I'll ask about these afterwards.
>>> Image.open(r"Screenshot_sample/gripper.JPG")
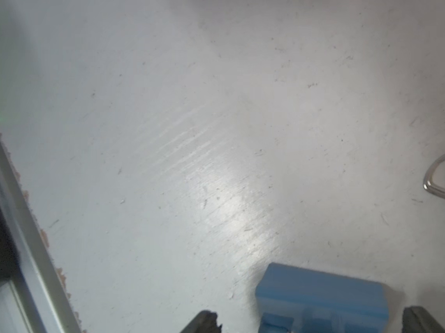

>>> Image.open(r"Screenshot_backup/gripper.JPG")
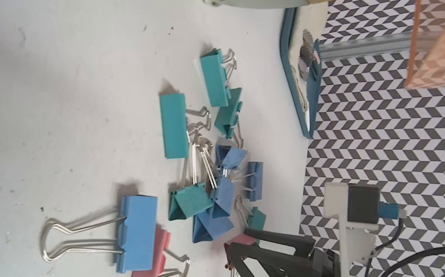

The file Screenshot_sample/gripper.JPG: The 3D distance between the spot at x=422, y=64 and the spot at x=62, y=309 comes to twenty centimetres.
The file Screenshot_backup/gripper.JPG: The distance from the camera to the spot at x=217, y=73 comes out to thirty-two centimetres.
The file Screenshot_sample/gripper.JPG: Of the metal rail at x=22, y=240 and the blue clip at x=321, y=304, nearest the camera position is the blue clip.
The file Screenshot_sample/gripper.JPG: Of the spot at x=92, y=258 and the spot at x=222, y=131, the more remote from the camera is the spot at x=92, y=258.
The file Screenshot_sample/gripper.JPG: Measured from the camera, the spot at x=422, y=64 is ten centimetres away.
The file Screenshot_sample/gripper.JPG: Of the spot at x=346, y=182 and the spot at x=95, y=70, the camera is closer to the spot at x=346, y=182.
